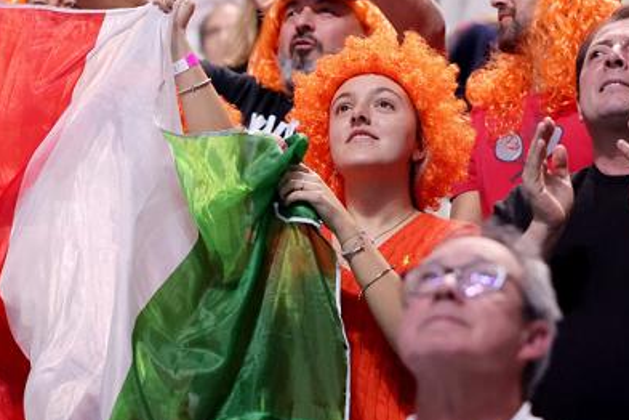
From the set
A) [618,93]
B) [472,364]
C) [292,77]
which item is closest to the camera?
[472,364]

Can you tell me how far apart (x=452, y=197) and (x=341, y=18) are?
1.05 metres

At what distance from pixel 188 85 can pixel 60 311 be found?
99 cm

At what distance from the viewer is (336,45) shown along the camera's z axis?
13773 millimetres

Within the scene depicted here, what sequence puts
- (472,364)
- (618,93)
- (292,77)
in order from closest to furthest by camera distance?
(472,364) → (618,93) → (292,77)

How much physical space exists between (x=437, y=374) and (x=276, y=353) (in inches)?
139

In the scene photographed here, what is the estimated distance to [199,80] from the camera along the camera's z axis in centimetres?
1233

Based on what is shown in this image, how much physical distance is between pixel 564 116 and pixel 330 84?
788 millimetres

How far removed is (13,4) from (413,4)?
1408mm

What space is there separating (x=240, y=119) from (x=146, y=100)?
117 cm

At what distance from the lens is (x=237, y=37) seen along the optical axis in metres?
15.2

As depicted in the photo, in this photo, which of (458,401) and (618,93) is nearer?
(458,401)

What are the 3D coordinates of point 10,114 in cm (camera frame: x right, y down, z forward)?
(-82, -26, 1233)

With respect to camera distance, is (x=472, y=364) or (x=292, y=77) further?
(x=292, y=77)

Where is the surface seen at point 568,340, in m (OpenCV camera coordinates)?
(0.57, 0.29, 10.29)

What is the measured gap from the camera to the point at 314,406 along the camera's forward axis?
1118cm

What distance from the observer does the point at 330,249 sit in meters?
11.4

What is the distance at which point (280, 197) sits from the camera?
11.4 metres

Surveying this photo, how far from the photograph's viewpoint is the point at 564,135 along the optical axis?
12527mm

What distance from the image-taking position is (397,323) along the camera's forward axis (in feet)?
35.7

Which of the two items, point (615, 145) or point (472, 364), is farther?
point (615, 145)

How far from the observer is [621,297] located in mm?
10304

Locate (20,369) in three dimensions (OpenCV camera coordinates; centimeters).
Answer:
(-76, 41, 1183)
